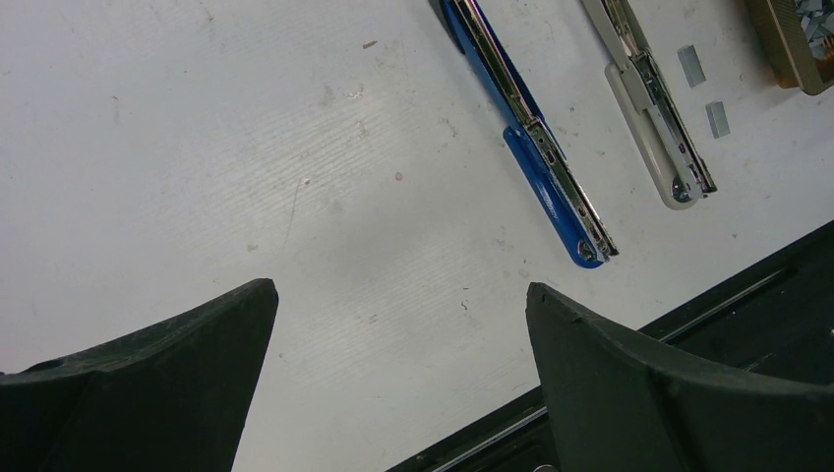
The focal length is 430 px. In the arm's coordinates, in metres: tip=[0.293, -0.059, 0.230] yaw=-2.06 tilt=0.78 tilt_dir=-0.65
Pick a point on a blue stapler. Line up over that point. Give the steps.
Blue stapler: at (528, 137)
Spot straight below the gripper: (372, 230)
Offset right in the picture ≈ 0.128 m
Offset up in the picture ≈ 0.079 m
Picture right, in the arm's axes = (cos(yaw), sin(yaw)) = (cos(-2.06), sin(-2.06)) = (-0.470, -0.883)
Picture up, in the arm's axes = (-sin(yaw), cos(yaw)) = (0.883, -0.470)
Move = offset right × picture right + offset up × picture up = 0.128 × (-0.470, -0.883) + 0.079 × (0.883, -0.470) = (0.010, -0.150) m
Goal = tip + move = (0.293, -0.059) + (0.010, -0.150) = (0.303, -0.209) m
Length of the move = √(0.010² + (-0.150)²) = 0.150 m
Lined up already (within 0.02 m)? 0.150 ≥ 0.02, so no
